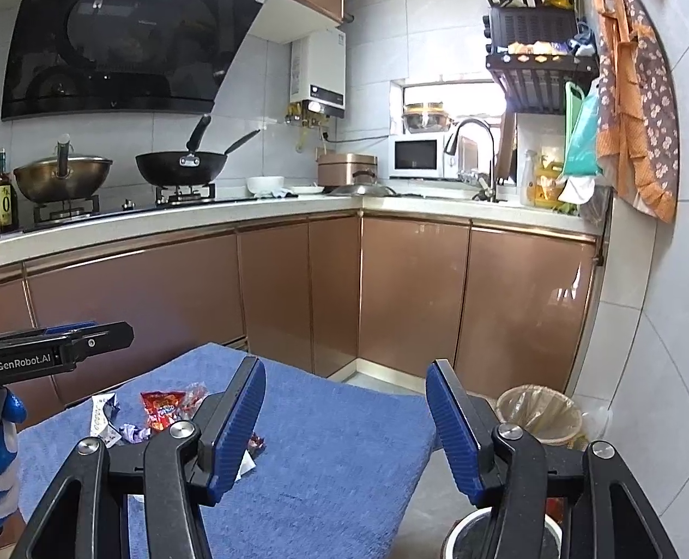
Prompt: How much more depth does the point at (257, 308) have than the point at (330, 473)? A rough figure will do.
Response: About 56cm.

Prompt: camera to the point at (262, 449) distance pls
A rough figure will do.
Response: The camera is 47cm from the point at (262, 449).

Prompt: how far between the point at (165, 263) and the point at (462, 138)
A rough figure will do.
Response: Around 142cm, point to point.

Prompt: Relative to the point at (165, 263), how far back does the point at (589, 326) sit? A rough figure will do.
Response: by 12cm

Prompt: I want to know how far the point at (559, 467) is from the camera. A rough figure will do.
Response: The point at (559, 467) sits about 6cm away.

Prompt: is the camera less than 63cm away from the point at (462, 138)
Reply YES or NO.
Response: NO

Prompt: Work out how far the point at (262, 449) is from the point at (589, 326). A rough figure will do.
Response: Somewhere around 97cm.

